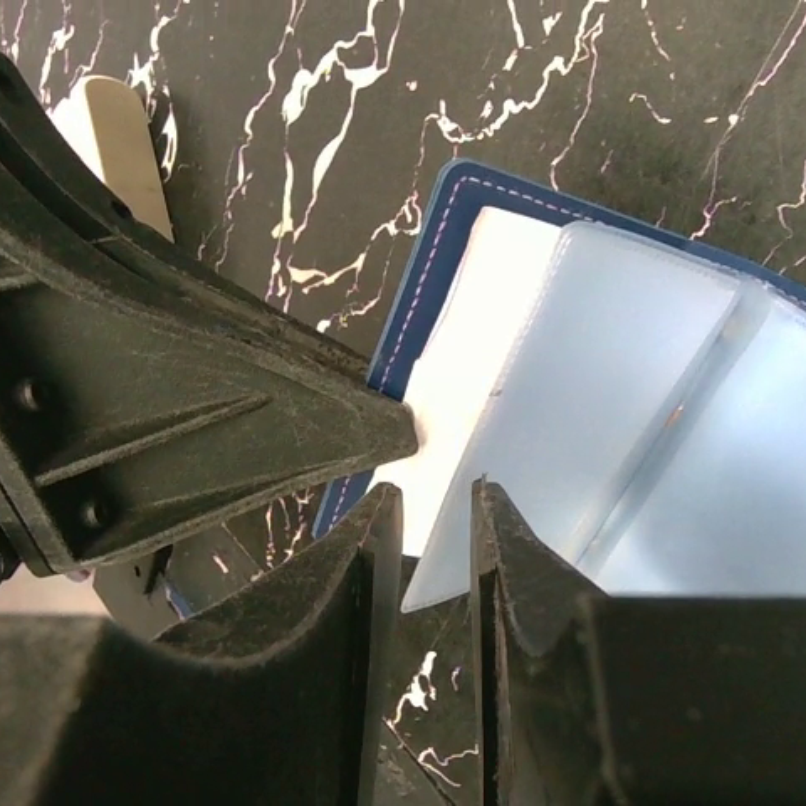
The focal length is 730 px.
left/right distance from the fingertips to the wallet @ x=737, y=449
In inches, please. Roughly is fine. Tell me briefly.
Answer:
Roughly 3 inches right for the wallet.
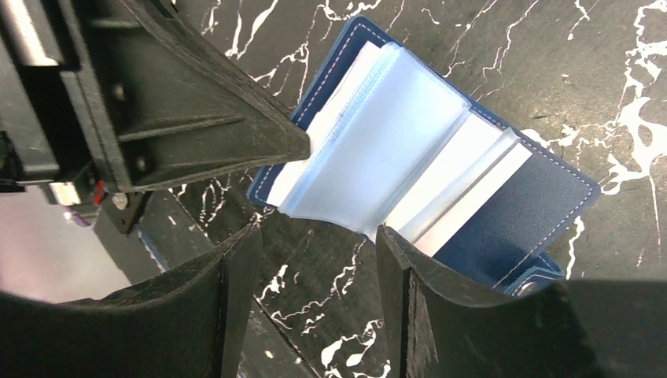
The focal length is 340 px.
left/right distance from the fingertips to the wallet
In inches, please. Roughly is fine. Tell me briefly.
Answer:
Roughly 2 inches right for the wallet.
